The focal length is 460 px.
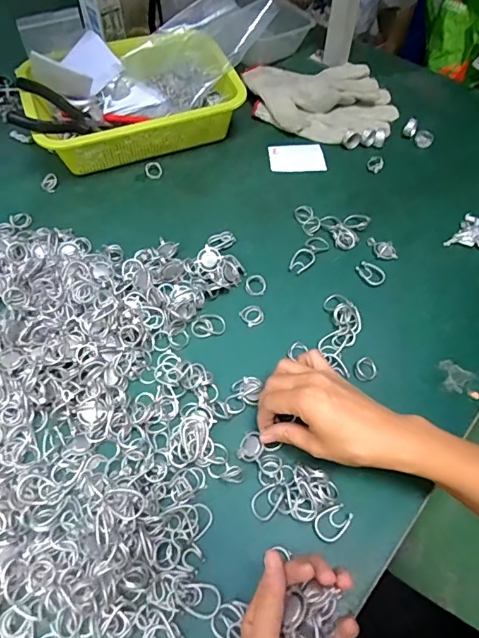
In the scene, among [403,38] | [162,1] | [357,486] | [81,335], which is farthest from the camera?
[403,38]

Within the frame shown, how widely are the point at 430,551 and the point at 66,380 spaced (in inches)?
36.59

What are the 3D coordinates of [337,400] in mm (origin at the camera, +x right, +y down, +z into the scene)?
(75, 63, 355)

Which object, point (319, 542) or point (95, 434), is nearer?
point (319, 542)

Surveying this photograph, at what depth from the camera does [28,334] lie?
0.444 meters

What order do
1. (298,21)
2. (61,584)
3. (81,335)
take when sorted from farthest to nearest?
(298,21) > (81,335) > (61,584)

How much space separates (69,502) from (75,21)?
587mm

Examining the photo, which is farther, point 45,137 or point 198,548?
point 45,137

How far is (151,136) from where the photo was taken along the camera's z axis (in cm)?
60.5

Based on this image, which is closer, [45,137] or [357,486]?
[357,486]

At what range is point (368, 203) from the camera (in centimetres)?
58.4

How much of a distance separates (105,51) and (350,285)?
0.476 m

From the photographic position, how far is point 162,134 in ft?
1.995

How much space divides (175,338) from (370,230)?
268mm

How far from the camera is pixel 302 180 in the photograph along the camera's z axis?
61.2cm

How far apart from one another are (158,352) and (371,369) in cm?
21.3

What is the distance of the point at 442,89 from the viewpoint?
721mm

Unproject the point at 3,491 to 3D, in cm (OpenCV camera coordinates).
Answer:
(-19.5, 14.3, 38.7)

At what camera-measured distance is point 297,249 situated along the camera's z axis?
0.538 meters

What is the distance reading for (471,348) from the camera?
19.07 inches

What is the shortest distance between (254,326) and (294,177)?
0.789ft

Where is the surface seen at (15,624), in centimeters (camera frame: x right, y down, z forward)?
(-16.6, 22.6, 34.8)

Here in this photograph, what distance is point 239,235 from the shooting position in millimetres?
552
